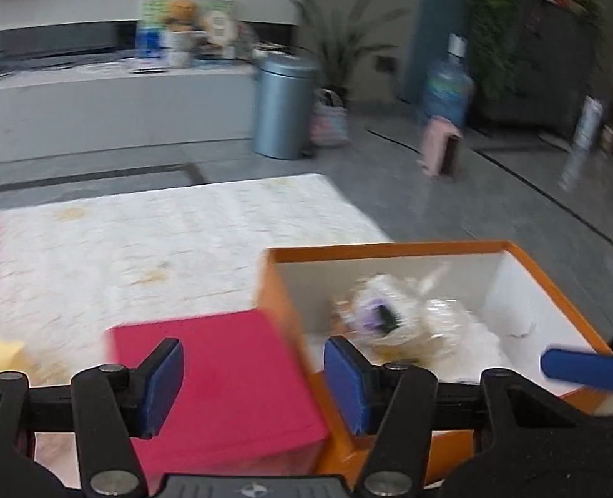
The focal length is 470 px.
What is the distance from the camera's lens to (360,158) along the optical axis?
213.0 cm

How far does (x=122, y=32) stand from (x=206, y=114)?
0.55m

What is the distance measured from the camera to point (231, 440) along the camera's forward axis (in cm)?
24.7

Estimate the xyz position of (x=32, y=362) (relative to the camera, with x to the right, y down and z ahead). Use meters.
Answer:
(-0.266, 0.114, 0.392)

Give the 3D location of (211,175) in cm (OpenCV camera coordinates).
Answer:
(-36.2, -28.6, 175.8)

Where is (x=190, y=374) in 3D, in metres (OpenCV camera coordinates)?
(-0.071, 0.079, 0.279)

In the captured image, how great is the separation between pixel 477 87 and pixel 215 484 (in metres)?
3.14

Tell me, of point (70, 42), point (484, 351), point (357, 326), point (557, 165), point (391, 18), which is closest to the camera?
point (357, 326)

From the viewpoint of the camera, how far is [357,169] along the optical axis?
79.37 inches

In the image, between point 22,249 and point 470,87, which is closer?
point 22,249

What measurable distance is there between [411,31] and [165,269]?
2.49 metres

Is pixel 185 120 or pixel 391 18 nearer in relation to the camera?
pixel 185 120

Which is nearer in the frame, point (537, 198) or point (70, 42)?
point (70, 42)

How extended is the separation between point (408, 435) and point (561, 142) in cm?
384.8

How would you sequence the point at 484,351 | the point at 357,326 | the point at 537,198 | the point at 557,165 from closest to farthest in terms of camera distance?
1. the point at 357,326
2. the point at 484,351
3. the point at 537,198
4. the point at 557,165

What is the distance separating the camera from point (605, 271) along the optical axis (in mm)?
1664

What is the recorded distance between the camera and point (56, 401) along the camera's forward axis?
8.5 cm

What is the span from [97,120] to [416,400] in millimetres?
1892

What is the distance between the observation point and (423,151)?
2141 mm

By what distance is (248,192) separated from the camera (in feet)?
2.46

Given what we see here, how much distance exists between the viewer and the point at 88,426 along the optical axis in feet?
0.24

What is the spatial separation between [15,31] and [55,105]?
43.2 cm

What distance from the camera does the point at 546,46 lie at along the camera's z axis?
2.69m
